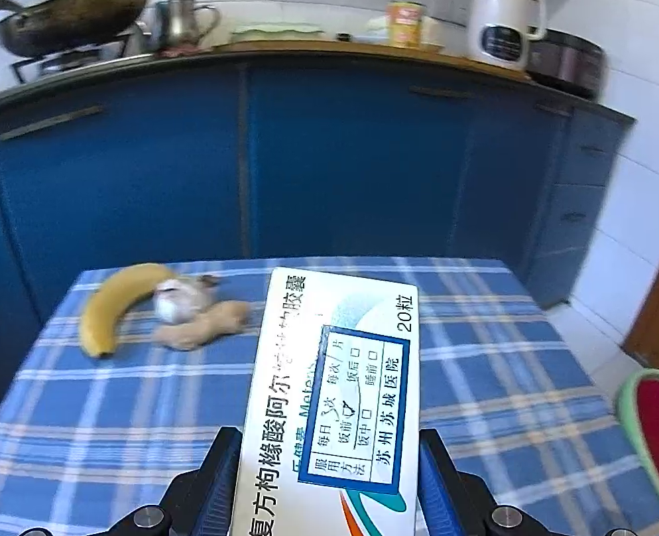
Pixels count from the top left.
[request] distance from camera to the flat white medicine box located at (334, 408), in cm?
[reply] 11.0 cm
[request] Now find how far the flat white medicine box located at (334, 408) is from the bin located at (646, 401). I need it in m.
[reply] 0.493 m
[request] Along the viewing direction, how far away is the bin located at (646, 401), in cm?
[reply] 37.9 cm
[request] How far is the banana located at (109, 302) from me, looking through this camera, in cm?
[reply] 36.0 cm
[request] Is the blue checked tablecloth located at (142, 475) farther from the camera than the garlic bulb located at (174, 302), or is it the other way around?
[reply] the garlic bulb
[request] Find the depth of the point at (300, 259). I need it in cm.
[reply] 49.2 cm
